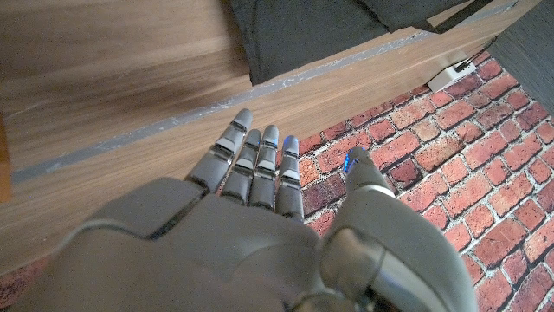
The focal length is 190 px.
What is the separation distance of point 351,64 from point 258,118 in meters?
0.166

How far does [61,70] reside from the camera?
12.6cm

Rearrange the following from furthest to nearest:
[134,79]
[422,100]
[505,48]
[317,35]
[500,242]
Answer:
[505,48] → [422,100] → [500,242] → [317,35] → [134,79]

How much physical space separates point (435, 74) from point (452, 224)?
45.2 cm

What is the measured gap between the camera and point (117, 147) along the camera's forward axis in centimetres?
20.8

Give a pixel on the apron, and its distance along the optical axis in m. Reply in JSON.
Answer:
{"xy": [347, 25], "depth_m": 0.199}

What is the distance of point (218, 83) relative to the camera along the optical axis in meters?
0.201

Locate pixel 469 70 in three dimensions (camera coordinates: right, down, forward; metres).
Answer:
(0.646, -0.291, 0.657)

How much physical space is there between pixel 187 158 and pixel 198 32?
19.4 centimetres

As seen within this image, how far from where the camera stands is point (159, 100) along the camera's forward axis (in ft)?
0.600

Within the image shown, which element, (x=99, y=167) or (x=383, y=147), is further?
(x=383, y=147)

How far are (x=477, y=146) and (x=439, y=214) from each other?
28.0 cm

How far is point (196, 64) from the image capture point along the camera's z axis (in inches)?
6.68

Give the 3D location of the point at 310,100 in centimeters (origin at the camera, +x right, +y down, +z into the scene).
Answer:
(5.3, -10.3, 34.2)

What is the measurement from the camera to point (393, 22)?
226mm

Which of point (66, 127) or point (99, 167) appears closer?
point (66, 127)

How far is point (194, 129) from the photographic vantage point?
247 millimetres

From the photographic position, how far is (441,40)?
40.8cm
